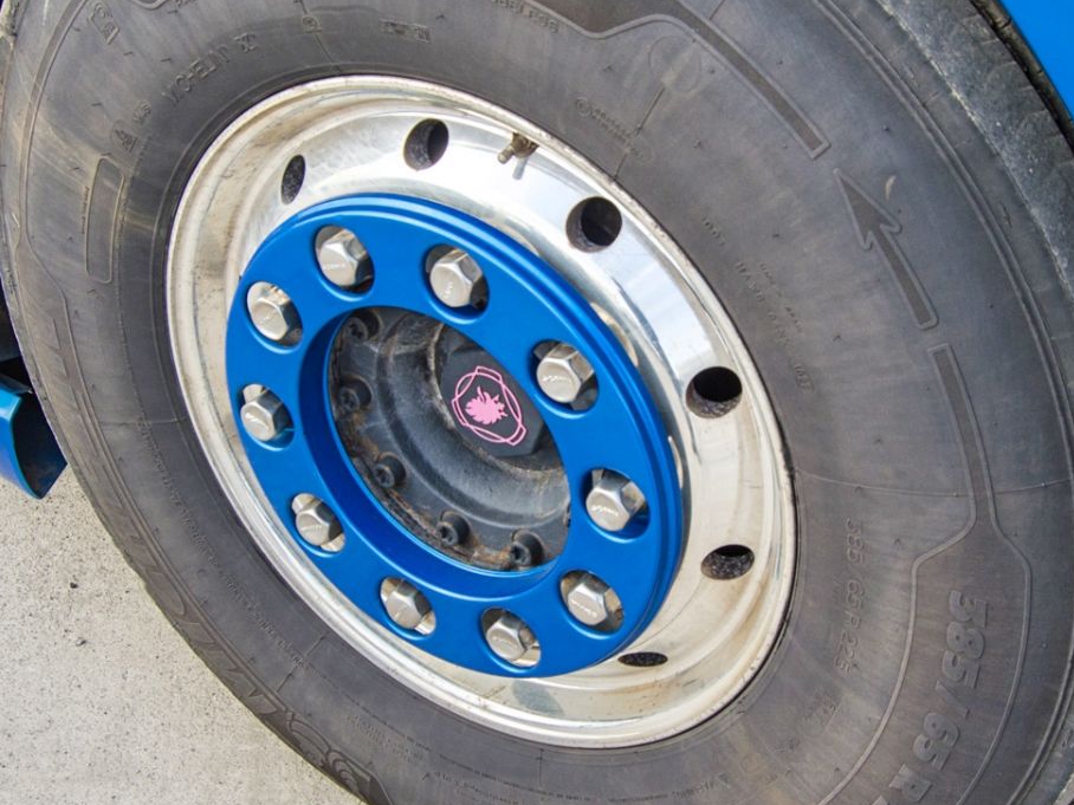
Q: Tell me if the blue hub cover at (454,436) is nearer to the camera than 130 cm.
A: No
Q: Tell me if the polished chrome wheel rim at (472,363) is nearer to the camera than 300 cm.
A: Yes
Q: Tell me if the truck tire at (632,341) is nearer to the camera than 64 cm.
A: No
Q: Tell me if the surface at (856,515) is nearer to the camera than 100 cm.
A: No
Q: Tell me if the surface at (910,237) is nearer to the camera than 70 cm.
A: No
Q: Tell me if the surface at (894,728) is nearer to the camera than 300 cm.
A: Yes
